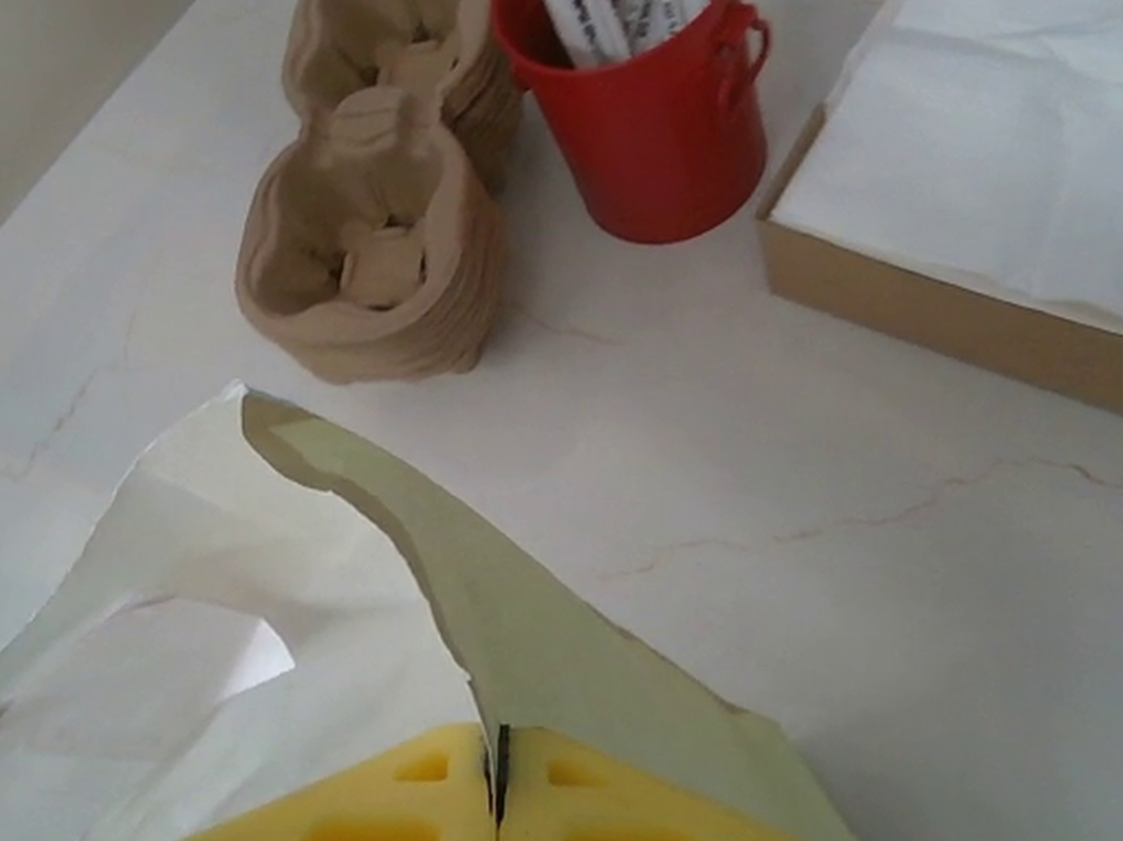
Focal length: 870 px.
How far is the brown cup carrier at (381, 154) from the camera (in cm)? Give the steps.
Physical span ≈ 10.4 cm
Edge pixels: (292, 146), (502, 166)
Span in the image = √((502 - 292)² + (166 - 146)²) = 211 px
Distance from the camera = focal length · physical span / span in the image = 870 · 10.4 / 211 = 42.9 cm
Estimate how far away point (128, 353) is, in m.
0.534
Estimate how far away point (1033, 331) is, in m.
0.298
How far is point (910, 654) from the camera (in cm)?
31.0
